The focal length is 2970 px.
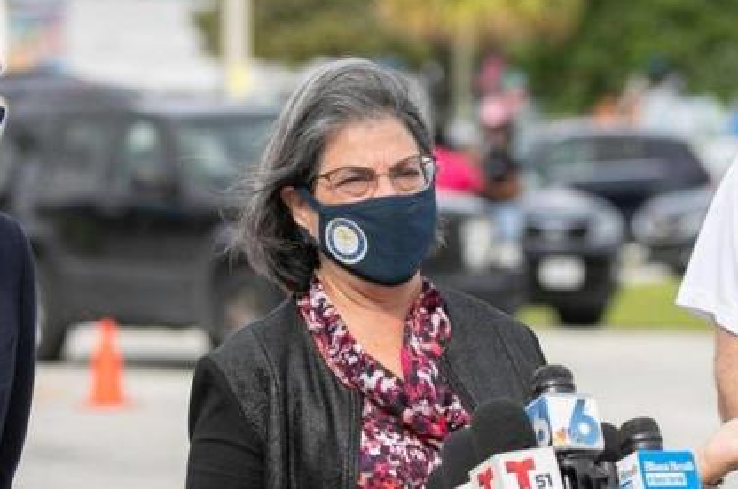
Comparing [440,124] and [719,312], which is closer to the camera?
[719,312]

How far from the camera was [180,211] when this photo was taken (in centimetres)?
2279

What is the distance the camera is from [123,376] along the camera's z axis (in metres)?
23.4

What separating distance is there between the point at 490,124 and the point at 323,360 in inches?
1466

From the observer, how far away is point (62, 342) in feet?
80.2

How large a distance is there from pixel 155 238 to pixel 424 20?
57365 millimetres

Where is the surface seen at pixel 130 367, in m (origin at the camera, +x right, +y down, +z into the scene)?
(-1.97, 1.02, 24.48)

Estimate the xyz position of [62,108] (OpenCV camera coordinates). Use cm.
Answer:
(-251, -111, 2443)

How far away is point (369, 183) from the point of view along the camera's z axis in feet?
14.3

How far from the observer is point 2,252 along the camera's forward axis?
166 inches

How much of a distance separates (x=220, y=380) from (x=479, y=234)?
20.0 meters

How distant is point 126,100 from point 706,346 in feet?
18.5

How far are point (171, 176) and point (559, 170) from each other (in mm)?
21207

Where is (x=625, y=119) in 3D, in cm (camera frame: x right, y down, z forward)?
(653, -318, 7569)

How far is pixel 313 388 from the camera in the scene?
4.30m

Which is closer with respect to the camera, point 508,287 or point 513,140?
point 508,287

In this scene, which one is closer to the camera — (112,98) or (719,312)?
(719,312)

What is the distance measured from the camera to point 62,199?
23.5 meters

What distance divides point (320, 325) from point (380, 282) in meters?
0.12

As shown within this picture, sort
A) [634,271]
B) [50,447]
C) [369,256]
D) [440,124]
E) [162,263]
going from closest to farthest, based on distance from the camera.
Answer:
[369,256] → [50,447] → [162,263] → [634,271] → [440,124]

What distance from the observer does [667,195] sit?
138 ft

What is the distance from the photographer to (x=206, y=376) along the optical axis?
4.34 metres

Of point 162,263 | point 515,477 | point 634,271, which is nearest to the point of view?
point 515,477
